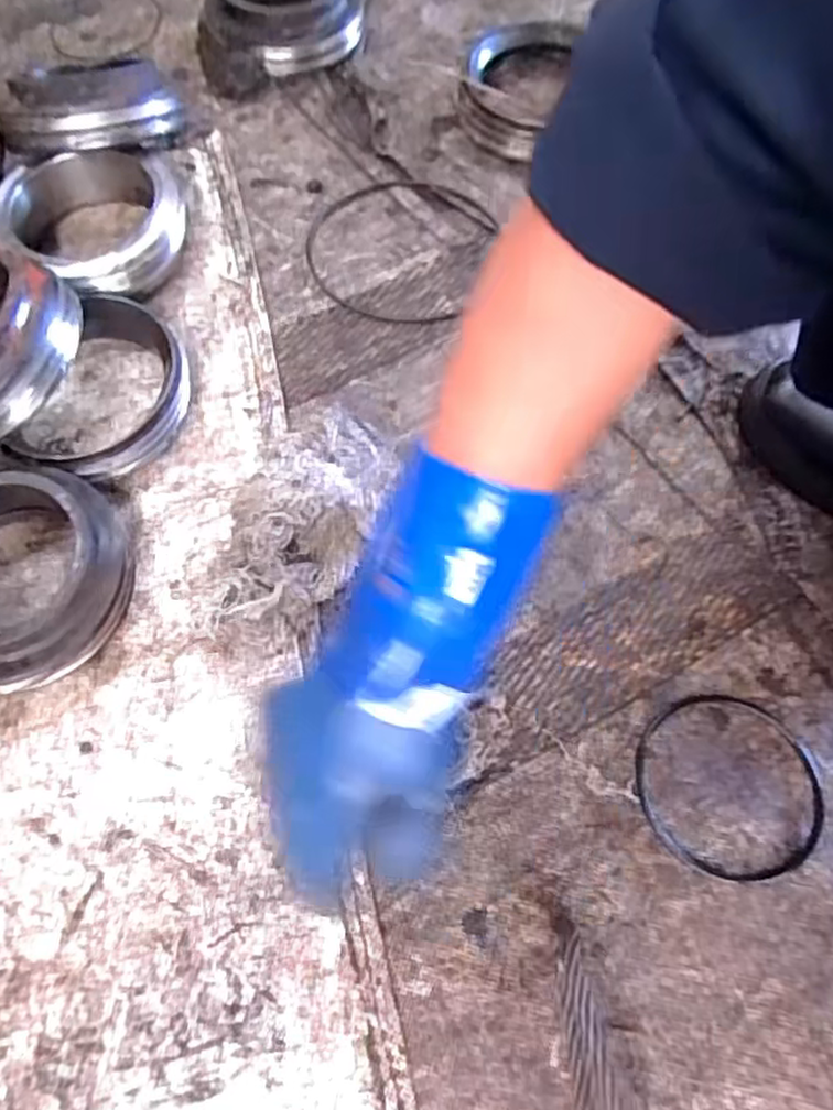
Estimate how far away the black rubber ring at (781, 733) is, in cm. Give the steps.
Edge pixels: (632, 788), (822, 788)
True size ≈ 11.8 cm
Apparent size = 822 - 632 = 190 px
Focal length ≈ 790 px
Distance from the camera = focal length · true size / apparent size = 790 · 11.8 / 190 = 49.1 cm
